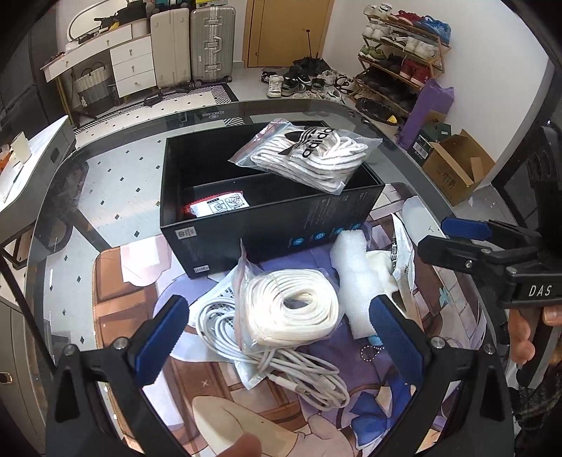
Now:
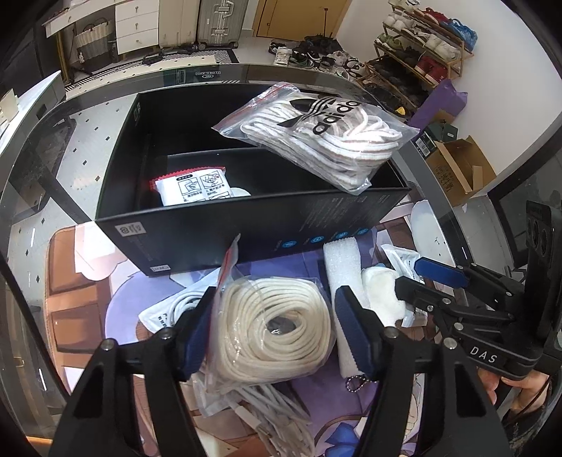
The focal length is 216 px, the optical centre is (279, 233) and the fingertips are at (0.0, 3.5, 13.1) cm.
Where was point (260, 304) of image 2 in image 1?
[276, 289]
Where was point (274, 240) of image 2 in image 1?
[286, 239]
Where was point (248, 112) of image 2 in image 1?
[254, 146]
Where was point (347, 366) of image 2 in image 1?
[355, 330]
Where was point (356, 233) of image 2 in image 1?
[351, 227]
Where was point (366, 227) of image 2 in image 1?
[359, 222]
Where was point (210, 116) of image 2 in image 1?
[226, 152]
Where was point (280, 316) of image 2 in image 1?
[293, 296]
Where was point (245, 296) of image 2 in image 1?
[264, 285]
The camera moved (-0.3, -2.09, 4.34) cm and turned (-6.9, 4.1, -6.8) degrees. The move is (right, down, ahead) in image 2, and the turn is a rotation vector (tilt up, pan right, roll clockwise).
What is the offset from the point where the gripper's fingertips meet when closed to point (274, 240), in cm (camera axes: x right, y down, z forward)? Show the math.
In image 1: (286, 239)
Lens distortion: small
With the camera's turn undone = (286, 239) rotated by (6.9, -4.1, 6.8) degrees = (271, 213)
Shift in y = 213 − 240 = -27 px
Pixels from centre = 213 − 233 = -20 px
Depth = (focal length × move down − pixels from centre × move ahead) ÷ shift = (216 × (-2.09) − (-20) × 4.34) ÷ (-27) = (-451.44 − (-86.8)) ÷ (-27) = -364.64 ÷ (-27) = 13.5 cm
Right of the camera = (x − centre x) × depth ÷ focal length = (274 − 279) × 13.5 ÷ 216 = -0.3 cm
Down from the camera = (y − centre y) × depth ÷ focal length = (240 − 233) × 13.5 ÷ 216 = 0.4 cm
Offset = (right, down, depth) − fingertips = (-0.3, 0.4, 13.5) − (0.0, 3.5, 13.1) = (-0.3, -3.1, 0.4) cm
Is that point where the fingertips would close? no
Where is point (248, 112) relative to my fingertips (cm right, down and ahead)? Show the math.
In image 1: (254, 146)
Lens distortion: too large to triangulate
Estimated depth ≈ 13.1 cm
Right of the camera ≈ -2.2 cm
Down from the camera ≈ -8.3 cm
Offset = (right, down, depth) − fingertips = (-2.2, -8.3, 13.1) − (0.0, 3.5, 13.1) = (-2.2, -11.8, 0.0) cm
Is that point where the fingertips would close? no
